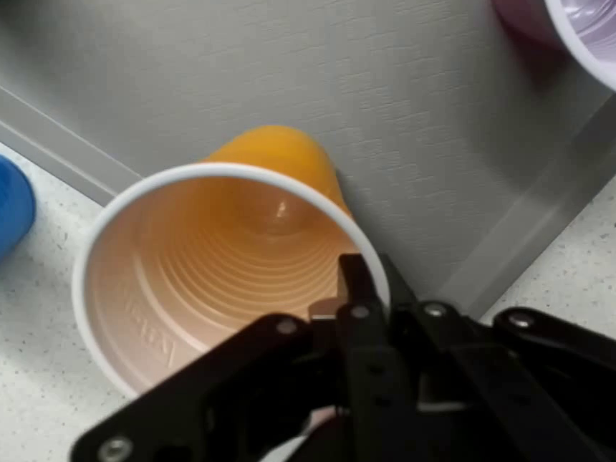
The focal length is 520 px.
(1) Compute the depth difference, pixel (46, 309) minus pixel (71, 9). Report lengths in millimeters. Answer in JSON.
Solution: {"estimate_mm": 65}
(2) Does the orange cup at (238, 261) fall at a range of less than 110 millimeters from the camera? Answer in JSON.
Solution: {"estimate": false}
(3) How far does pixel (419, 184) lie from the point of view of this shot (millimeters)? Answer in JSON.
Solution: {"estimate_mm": 273}
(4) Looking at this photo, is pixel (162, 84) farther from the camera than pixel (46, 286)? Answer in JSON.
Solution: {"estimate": false}
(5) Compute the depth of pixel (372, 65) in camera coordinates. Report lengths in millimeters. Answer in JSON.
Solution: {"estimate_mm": 255}
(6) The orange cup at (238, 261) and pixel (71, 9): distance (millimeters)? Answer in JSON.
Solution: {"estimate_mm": 154}
